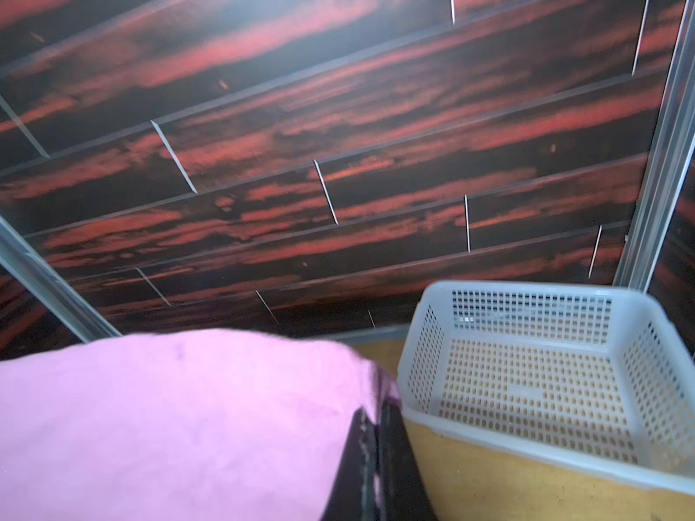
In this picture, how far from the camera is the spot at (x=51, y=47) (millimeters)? Roughly 403 millimeters from the viewpoint.
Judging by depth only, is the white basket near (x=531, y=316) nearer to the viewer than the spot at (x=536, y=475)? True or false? False
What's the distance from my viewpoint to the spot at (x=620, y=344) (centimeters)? Depth: 44.2 centimeters.
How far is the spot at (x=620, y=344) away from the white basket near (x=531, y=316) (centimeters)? It's about 12.9 centimeters.
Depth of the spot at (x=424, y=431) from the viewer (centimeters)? Around 46.5 centimeters.
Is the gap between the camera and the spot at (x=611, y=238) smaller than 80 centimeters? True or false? True
